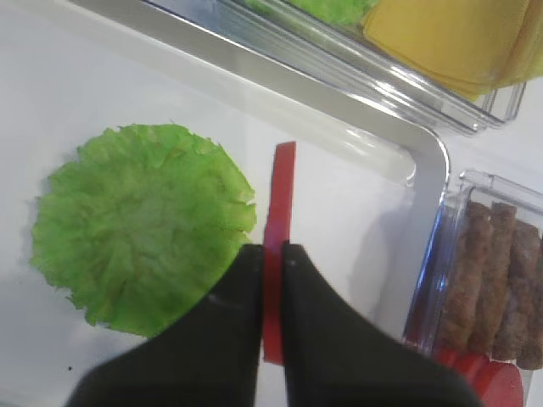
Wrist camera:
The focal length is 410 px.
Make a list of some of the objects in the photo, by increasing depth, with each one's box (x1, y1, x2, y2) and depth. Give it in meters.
- brown sausage: [439, 202, 491, 349], 0.223 m
- brown sausage: [467, 203, 517, 354], 0.224 m
- clear plastic container: [405, 170, 543, 393], 0.225 m
- brown sausage: [492, 221, 540, 360], 0.233 m
- green lettuce leaf: [31, 125, 256, 337], 0.233 m
- clear plastic container: [210, 0, 526, 135], 0.247 m
- red tomato slice: [452, 353, 490, 383], 0.250 m
- yellow cheese slice: [364, 0, 529, 95], 0.258 m
- red tomato slice: [473, 361, 523, 407], 0.261 m
- white tray: [0, 0, 449, 407], 0.290 m

